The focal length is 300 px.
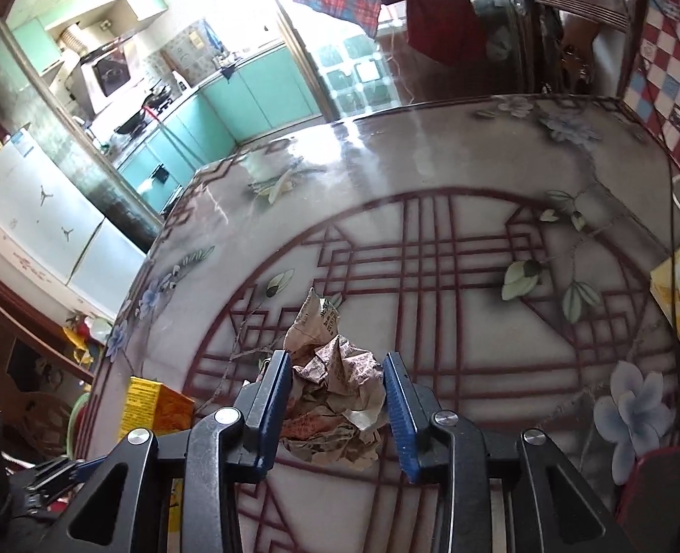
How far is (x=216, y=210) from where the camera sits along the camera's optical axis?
16.75 inches

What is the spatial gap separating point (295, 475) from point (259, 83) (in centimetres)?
263.8

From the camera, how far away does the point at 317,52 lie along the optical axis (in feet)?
2.481

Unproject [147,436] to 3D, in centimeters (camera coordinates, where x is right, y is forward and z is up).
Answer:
(-5.0, 5.9, -4.2)

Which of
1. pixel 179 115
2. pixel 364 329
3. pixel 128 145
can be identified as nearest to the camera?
pixel 364 329

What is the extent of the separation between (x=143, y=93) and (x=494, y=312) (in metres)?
3.190

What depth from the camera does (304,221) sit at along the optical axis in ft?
1.067

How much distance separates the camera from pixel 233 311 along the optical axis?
28.8 cm

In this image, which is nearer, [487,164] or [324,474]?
[324,474]

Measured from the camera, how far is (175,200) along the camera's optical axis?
1.878 m

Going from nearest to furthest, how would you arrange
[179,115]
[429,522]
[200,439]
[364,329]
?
[200,439] → [429,522] → [364,329] → [179,115]

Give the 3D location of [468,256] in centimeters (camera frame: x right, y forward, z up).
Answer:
(10.2, 22.6, 1.6)

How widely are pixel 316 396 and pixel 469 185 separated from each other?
0.244 m

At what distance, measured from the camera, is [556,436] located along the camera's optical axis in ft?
0.424

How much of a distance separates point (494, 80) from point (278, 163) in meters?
0.757

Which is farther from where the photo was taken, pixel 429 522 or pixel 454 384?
pixel 454 384

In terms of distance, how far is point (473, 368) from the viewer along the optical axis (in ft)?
0.580

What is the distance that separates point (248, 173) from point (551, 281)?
44.3 cm

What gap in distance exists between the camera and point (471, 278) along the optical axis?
214mm

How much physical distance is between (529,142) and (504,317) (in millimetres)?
225

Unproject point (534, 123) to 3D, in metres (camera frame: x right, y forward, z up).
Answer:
(0.246, 0.287, 0.194)

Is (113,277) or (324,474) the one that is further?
(113,277)

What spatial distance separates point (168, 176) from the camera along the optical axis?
6.100 ft
